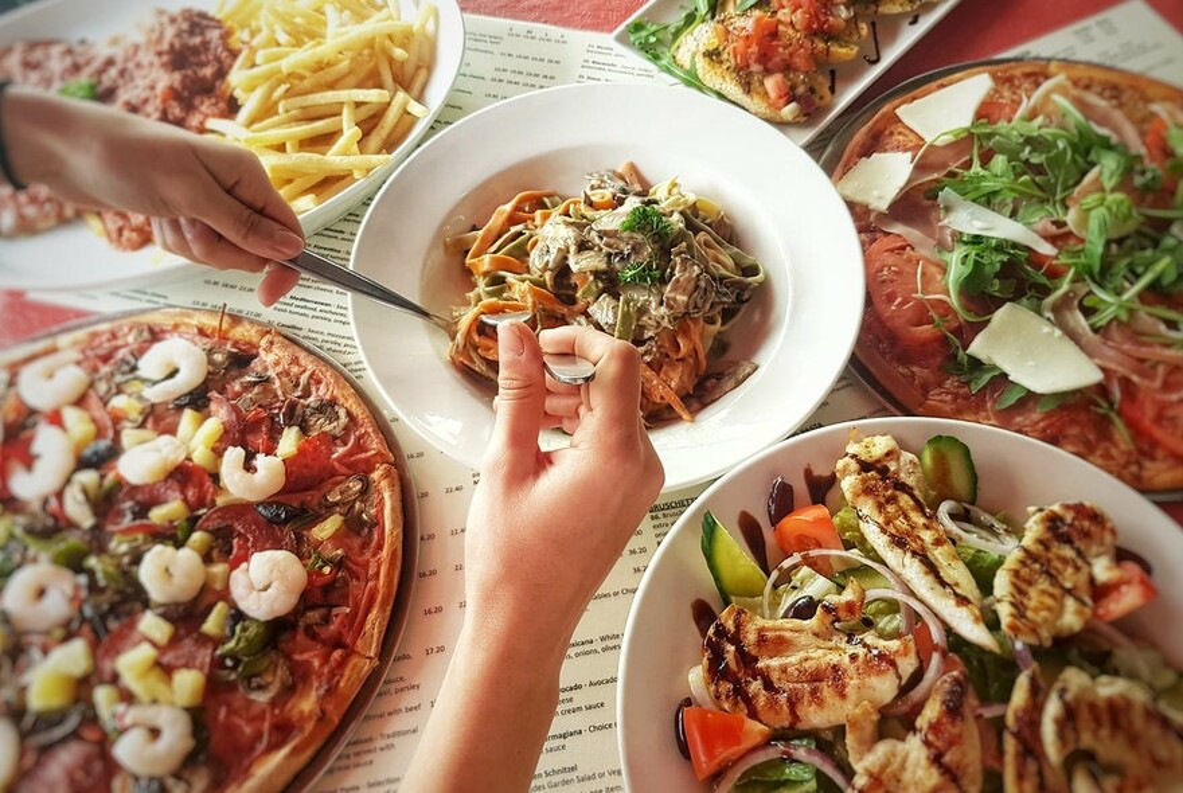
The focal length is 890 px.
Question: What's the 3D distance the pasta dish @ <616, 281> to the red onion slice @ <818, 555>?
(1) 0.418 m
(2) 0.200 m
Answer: (2) 0.200 m

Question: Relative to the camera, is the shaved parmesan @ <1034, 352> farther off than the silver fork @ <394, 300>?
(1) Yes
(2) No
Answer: (2) No

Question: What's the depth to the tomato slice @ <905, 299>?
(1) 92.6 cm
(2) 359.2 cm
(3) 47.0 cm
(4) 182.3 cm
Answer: (3) 47.0 cm

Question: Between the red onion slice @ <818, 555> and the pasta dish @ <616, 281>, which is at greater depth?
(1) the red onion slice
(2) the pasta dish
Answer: (2) the pasta dish

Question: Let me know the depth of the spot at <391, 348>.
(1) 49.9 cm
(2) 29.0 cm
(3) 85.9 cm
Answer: (1) 49.9 cm

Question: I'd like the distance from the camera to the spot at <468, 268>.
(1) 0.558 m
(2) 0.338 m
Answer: (1) 0.558 m

